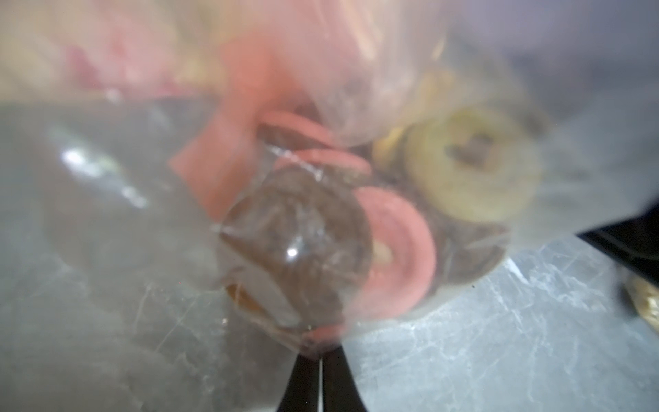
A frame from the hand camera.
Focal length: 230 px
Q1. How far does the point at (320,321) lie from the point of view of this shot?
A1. 8.7 cm

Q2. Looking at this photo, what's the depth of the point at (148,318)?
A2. 9.2 cm

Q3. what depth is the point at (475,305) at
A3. 11.2 cm

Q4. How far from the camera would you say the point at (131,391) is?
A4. 9.2 cm

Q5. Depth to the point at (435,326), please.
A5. 10.9 cm

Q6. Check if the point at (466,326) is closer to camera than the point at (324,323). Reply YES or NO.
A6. NO

